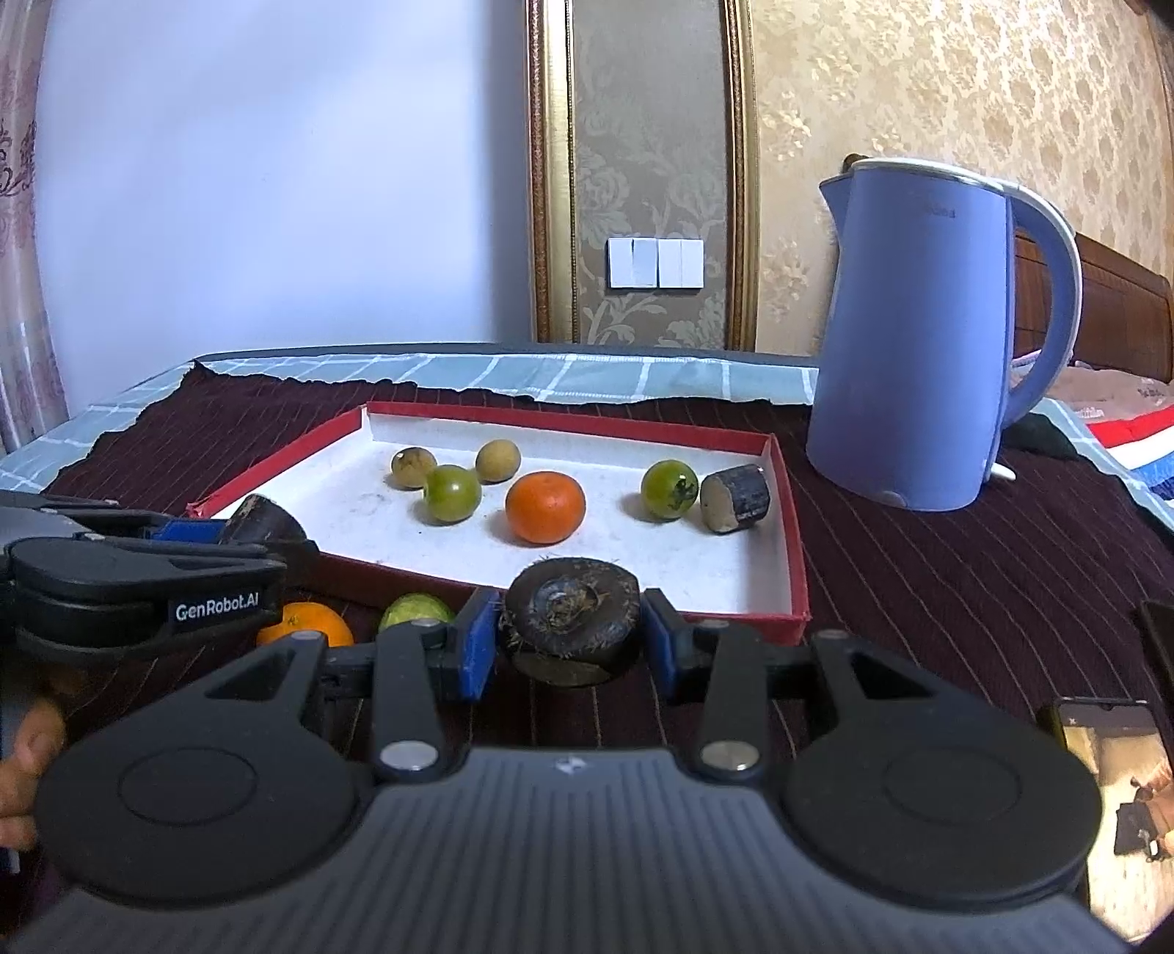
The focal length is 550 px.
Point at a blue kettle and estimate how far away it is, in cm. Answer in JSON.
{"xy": [915, 402], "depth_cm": 30.0}
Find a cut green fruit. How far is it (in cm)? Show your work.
Location: (670, 481)
Opposite edges: (648, 509), (690, 467)
Span in pixels = √((690 - 648)² + (509 - 467)²) = 59 px
Real span ≈ 3.4 cm
Depth = focal length · real span / span in pixels = 550 · 3.4 / 59 = 31.7 cm
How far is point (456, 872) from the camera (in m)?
0.039
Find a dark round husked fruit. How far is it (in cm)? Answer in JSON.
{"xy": [572, 610], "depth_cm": 12.8}
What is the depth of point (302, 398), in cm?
55.6
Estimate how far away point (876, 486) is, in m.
0.329
